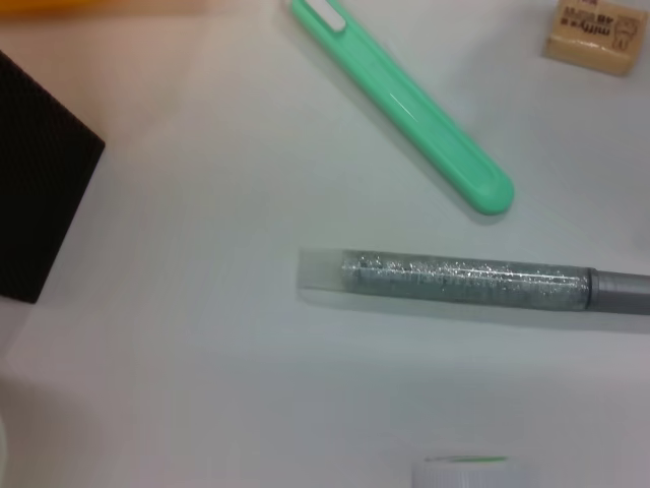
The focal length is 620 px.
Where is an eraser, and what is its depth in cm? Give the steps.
Pixel: (594, 36)
Opposite edges: (552, 22), (641, 46)
Apparent size = sqrt((641 - 552)^2 + (46 - 22)^2) = 92 px
True size ≈ 3.2 cm
Depth = focal length * true size / apparent size = 620 * 3.2 / 92 = 21.6 cm
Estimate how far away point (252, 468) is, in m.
0.218
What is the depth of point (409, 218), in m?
0.233
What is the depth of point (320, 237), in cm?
23.5
